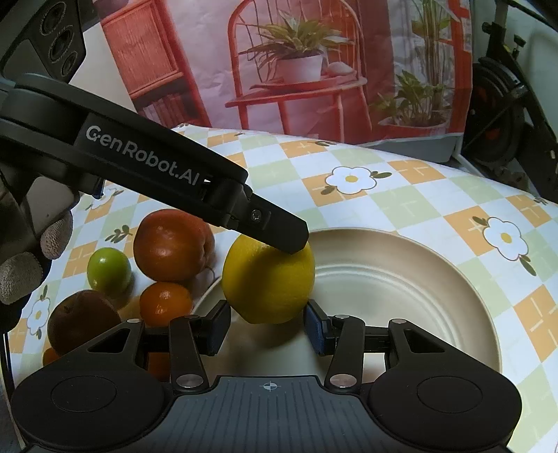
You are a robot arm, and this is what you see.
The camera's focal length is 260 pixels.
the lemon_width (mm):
48
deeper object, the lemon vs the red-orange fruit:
red-orange fruit
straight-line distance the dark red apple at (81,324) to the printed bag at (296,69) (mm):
804
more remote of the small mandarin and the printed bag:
printed bag
